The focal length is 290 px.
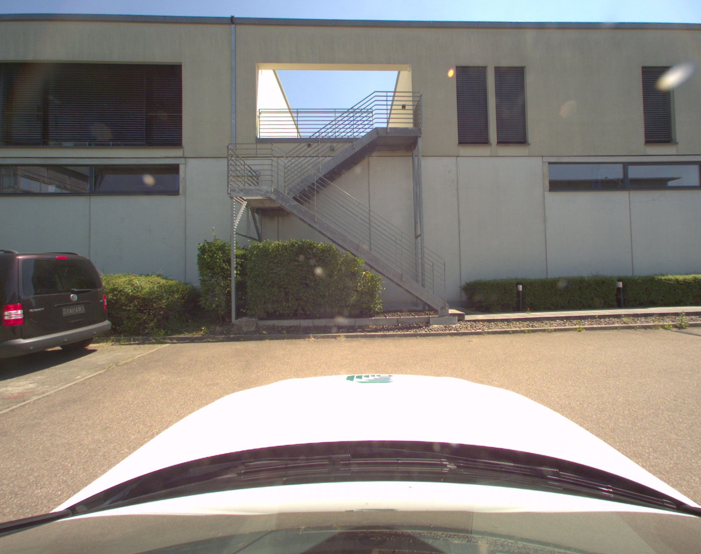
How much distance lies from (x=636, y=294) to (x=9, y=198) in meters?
18.8

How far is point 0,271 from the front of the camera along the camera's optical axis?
14.4 feet

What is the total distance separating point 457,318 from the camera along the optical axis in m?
7.05

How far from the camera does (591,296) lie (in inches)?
310

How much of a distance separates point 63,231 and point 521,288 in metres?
13.8

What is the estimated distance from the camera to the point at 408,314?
718 cm

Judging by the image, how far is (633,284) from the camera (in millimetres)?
7787

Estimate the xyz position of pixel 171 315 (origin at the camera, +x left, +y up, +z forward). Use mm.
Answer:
(4028, -845, 6814)

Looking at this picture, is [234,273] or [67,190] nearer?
[234,273]

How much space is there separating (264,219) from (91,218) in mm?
5236

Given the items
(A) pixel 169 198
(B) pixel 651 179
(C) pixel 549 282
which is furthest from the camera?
(B) pixel 651 179

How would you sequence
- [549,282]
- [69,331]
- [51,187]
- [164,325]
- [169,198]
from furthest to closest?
[51,187]
[169,198]
[549,282]
[164,325]
[69,331]

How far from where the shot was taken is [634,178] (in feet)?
35.9

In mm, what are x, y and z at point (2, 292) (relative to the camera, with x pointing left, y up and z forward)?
(5011, -215, 4459)

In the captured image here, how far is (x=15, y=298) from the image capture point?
4507mm

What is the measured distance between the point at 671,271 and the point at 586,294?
4123mm

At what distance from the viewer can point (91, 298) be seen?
5.51m

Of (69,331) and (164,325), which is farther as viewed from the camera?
(164,325)

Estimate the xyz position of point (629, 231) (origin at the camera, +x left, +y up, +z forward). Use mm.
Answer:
(-9211, 1490, 8960)

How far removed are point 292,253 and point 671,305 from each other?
10463 millimetres

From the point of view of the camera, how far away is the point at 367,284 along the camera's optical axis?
22.7ft

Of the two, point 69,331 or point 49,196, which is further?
point 49,196

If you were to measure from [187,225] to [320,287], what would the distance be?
5.29 meters
